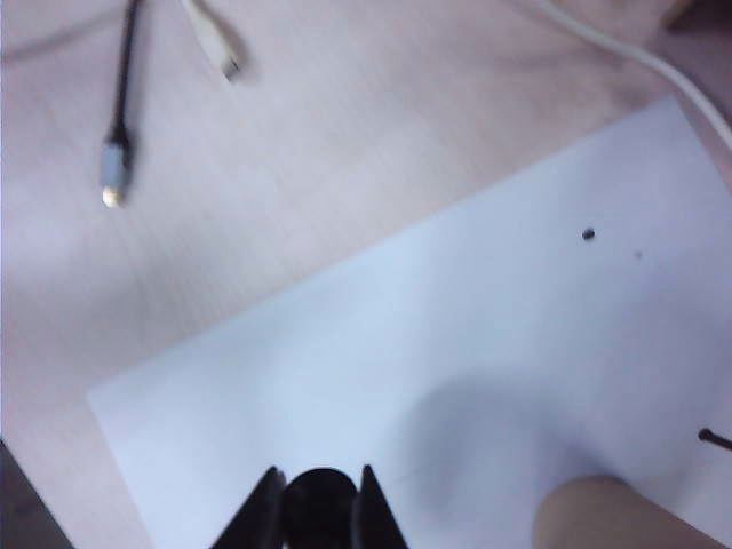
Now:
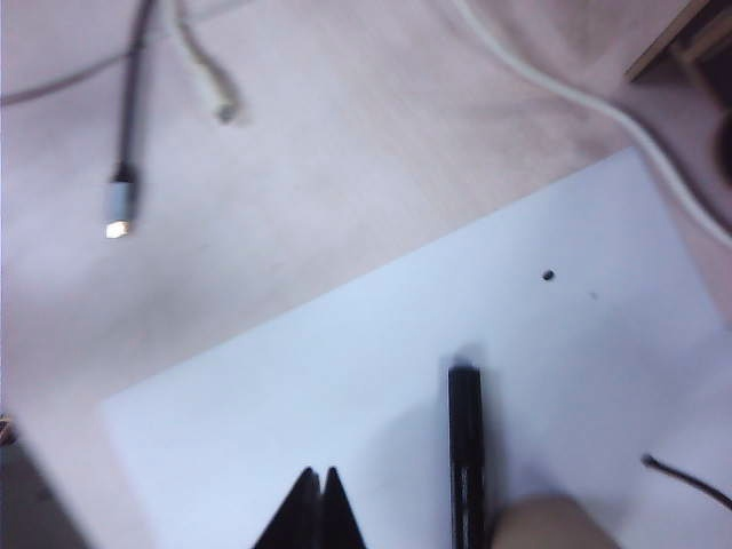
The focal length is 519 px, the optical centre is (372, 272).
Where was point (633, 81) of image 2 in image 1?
[670, 27]
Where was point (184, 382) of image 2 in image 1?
[187, 364]
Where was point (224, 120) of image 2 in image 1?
[230, 77]
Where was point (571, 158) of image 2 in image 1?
[607, 108]
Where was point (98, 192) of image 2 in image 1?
[93, 157]
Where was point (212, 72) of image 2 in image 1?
[216, 26]
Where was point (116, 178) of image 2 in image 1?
[110, 142]
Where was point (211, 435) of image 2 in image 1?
[216, 423]
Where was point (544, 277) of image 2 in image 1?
[584, 236]
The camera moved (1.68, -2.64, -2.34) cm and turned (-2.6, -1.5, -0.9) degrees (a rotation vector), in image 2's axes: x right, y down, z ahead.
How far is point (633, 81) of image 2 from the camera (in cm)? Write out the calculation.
Same point in image 1: (670, 27)
Lens distortion: small
Corrected for the turn = (670, 27) rotated by (2.6, 1.5, 0.9) degrees = (700, -2)
Shift in y = -2 - 81 = -83 px
Pixels from centre = -2 - 272 = -274 px
Depth = (focal length * move down - pixels from centre * move ahead) / shift = (519 * (-2.64) - (-274) * (-2.34)) / (-83) = (-1370.16 - 641.16) / (-83) = -2011.32 / (-83) = 24.2 cm
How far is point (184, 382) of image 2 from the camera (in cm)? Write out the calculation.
Same point in image 1: (187, 364)
Lens distortion: small
Corrected for the turn = (187, 364) rotated by (2.6, 1.5, 0.9) degrees = (202, 336)
Shift in y = 336 - 382 = -46 px
Pixels from centre = 336 - 272 = 64 px
Depth = (focal length * move down - pixels from centre * move ahead) / shift = (519 * (-2.64) - 64 * (-2.34)) / (-46) = (-1370.16 - (-149.76)) / (-46) = -1220.4 / (-46) = 26.5 cm
